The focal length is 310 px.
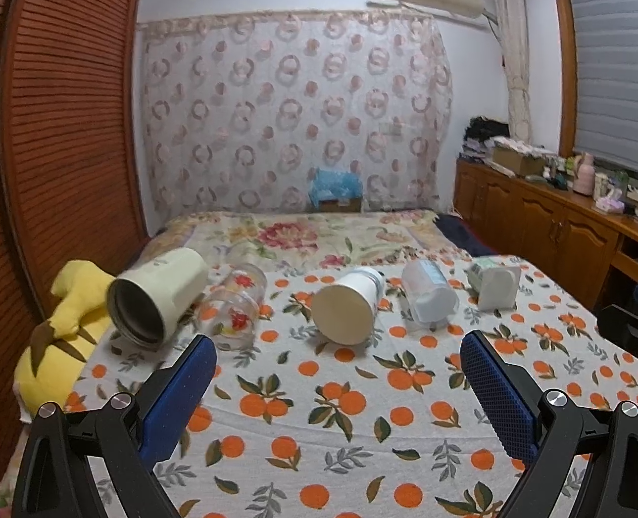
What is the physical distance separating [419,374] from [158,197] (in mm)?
2335

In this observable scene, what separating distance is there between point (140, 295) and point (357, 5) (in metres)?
2.33

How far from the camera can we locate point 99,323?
49.1cm

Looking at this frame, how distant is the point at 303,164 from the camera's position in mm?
2135

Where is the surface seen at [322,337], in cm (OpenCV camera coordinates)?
(0.3, 8.8, 33.8)

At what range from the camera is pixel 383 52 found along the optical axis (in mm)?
1791

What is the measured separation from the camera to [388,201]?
88.33 inches

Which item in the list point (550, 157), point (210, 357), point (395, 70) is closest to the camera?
point (210, 357)

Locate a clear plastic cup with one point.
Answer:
(429, 295)

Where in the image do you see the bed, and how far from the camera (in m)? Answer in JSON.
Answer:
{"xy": [365, 448], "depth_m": 0.209}

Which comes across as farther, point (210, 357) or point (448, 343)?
point (448, 343)

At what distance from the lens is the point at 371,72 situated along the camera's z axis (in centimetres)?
186.6

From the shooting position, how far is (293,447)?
0.21m

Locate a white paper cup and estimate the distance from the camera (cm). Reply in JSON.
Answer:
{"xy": [347, 309], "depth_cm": 30.8}

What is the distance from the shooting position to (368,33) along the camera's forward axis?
1.73 m

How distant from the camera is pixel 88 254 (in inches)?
32.57

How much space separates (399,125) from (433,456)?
2213mm

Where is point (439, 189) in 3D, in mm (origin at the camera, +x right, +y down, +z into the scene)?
(963, -560, 2272)

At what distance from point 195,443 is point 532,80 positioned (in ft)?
8.50

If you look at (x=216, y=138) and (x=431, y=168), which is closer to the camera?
(x=216, y=138)

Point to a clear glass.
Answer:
(236, 309)

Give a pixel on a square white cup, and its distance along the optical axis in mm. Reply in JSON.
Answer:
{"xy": [498, 282], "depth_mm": 353}

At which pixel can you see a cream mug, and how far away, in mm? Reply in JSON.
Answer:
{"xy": [162, 297], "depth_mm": 291}
